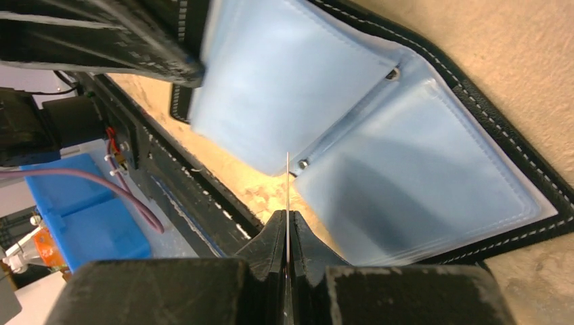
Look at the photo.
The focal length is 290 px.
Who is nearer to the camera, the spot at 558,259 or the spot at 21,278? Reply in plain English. Between the spot at 558,259 and the spot at 21,278, the one that comes first in depth is the spot at 558,259.
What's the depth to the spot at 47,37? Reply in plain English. In this image, the depth of the spot at 47,37 is roughly 110 mm.
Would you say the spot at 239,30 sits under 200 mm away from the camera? Yes
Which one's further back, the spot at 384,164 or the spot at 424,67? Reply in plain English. Of the spot at 384,164 and the spot at 424,67, the one with the larger depth is the spot at 384,164.
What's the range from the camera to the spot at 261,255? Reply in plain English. The camera sees the spot at 261,255 at a depth of 84 mm.
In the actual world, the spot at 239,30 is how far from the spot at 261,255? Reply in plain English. The distance from the spot at 239,30 to the spot at 261,255 is 74 mm.
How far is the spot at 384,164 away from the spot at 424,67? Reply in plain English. The distance separating the spot at 384,164 and the spot at 424,67 is roughly 44 mm.
